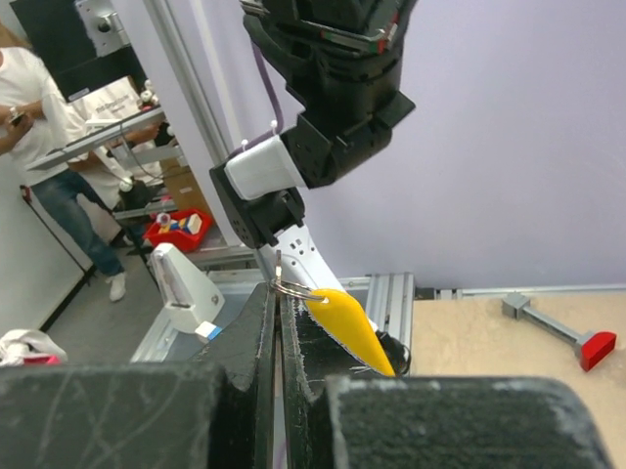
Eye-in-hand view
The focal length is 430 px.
Which lies at the greater depth: the spot at pixel (222, 132) or the spot at pixel (124, 323)?
the spot at pixel (124, 323)
Which lies at the greater depth: the spot at pixel (496, 291) or the spot at pixel (514, 101)?
the spot at pixel (496, 291)
Which lies at the greater depth: the spot at pixel (276, 332) or the spot at pixel (603, 171)?
the spot at pixel (603, 171)
Estimate the camera's range to the spot at pixel (403, 264).
88.5 centimetres
what's the real distance the spot at pixel (124, 323) to the spot at pixel (403, 264)
201.6 centimetres
how far is it the spot at pixel (222, 132) to the spot at pixel (603, 171)
63.1 centimetres
